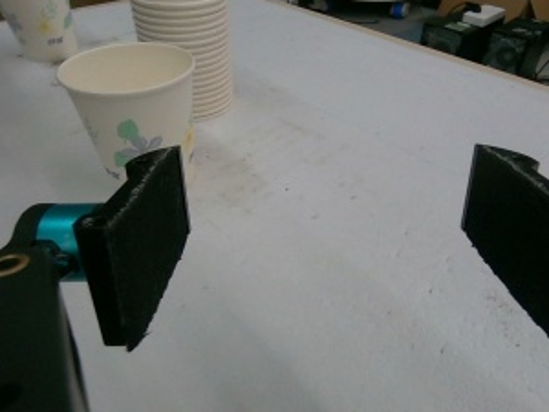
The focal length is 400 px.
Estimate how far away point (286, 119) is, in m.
0.34
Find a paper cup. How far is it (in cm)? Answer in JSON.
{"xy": [125, 81], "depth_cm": 25.9}
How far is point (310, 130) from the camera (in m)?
0.33
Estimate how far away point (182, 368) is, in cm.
17.2
